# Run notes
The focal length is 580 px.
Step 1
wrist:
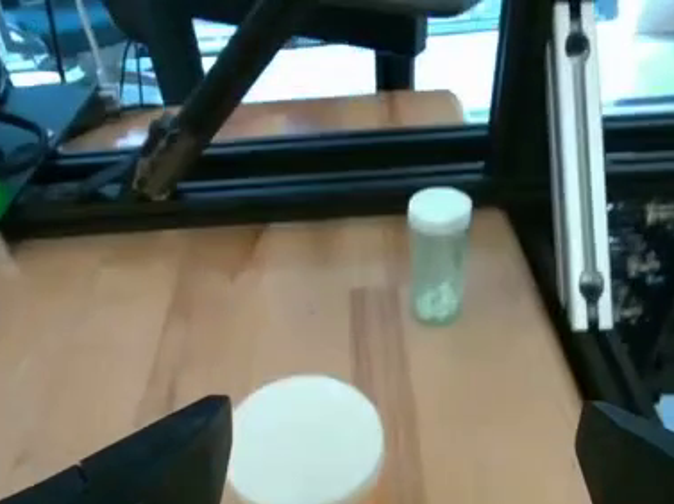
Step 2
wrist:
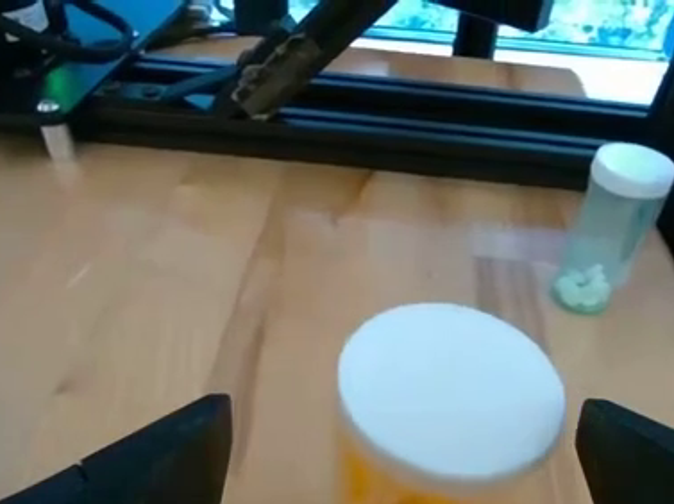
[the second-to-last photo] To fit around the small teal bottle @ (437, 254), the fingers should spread 2.5 cm.
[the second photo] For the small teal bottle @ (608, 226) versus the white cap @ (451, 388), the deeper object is the small teal bottle.
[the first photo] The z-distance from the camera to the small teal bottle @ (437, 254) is 25.3 cm.
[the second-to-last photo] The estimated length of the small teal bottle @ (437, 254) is 6.7 cm.
